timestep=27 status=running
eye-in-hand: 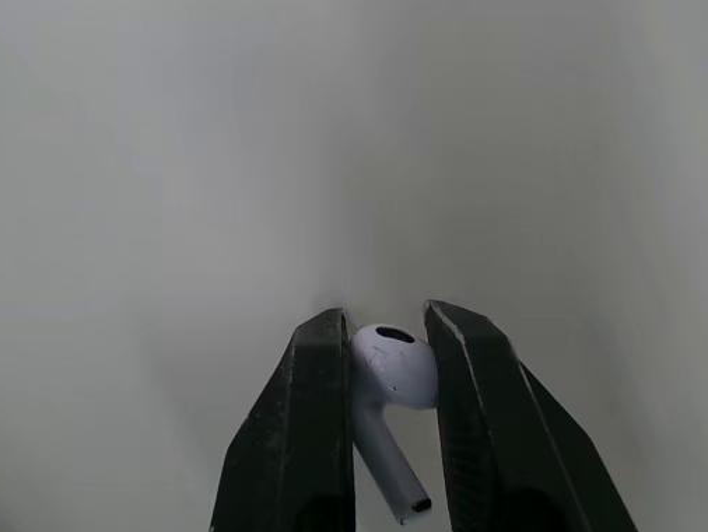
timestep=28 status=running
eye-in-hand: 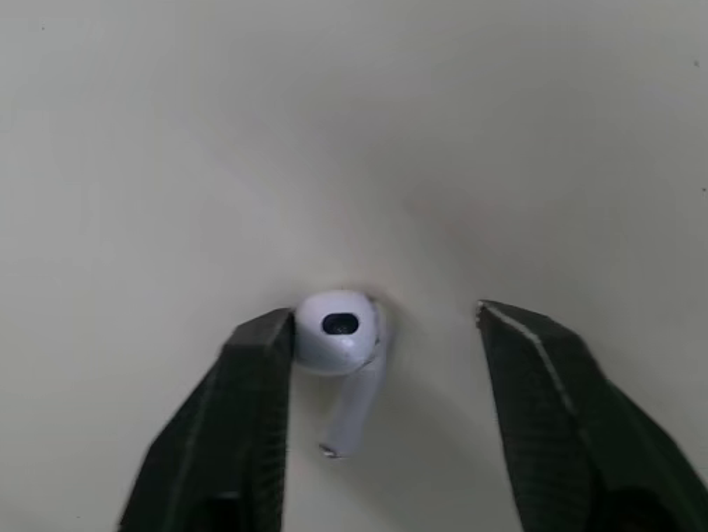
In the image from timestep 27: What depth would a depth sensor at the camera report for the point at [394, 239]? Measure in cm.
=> 10.2cm.
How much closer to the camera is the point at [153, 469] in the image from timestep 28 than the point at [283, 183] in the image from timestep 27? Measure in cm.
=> 3.5cm.
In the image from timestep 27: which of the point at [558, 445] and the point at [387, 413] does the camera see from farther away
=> The point at [387, 413].
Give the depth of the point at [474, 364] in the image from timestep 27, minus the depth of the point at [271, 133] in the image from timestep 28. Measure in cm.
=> -2.9cm.
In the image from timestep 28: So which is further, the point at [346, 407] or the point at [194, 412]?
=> The point at [346, 407].
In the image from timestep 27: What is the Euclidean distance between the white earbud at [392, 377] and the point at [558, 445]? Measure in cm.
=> 2.8cm.
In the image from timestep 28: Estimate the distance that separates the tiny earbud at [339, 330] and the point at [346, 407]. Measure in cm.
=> 1.7cm.
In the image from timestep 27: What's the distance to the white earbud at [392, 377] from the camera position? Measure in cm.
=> 8.6cm.
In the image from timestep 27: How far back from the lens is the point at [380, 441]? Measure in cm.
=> 8.4cm.
